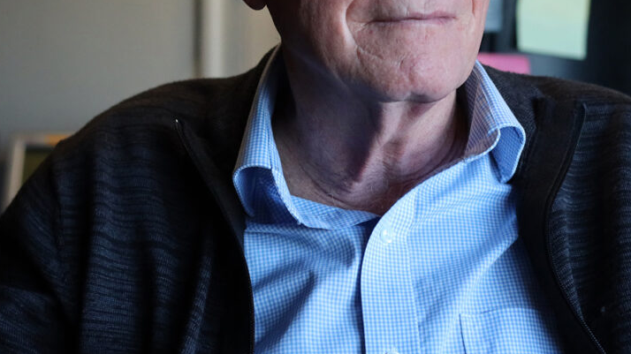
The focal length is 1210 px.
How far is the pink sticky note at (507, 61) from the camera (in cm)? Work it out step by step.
Endpoints: (477, 57), (530, 65)
Real span ≈ 7.6 cm
Apparent span = √((530 - 477)² + (65 - 57)²) = 54 px
Depth = focal length · real span / apparent span = 1210 · 7.6 / 54 = 170.3 cm
